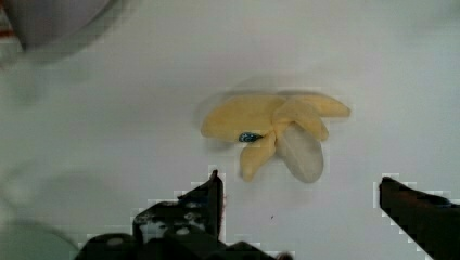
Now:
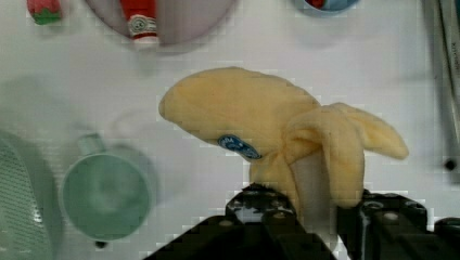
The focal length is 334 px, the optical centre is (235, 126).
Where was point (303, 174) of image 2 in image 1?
moved
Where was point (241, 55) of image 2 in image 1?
[263, 0]
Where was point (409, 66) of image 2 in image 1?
out of view
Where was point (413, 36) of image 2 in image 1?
out of view
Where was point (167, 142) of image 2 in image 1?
[170, 171]
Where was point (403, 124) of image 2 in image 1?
out of view
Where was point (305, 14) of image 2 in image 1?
out of view
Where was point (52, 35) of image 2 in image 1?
out of view
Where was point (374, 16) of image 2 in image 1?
out of view
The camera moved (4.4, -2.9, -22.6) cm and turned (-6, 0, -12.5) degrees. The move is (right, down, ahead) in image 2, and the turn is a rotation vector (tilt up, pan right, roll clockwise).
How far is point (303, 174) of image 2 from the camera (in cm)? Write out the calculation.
Match in image 1: it moved, so can't triangulate
Depth by eye ≈ 14.9 cm
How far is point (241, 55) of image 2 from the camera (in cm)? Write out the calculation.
Match in image 1: (263, 0)
Lens distortion: small
With the camera's turn undone = (263, 0) rotated by (6, 0, 12.5) degrees = (296, -32)
Shift in y = -32 − 55 = -87 px
Pixels from centre = -32 − 126 = -158 px
Depth = (focal length × move down − pixels from centre × move ahead) / shift = (334 × (-2.9) − (-158) × (-22.6)) / (-87) = (-968.6 − 3570.8) / (-87) = -4539.4 / (-87) = 52.2 cm
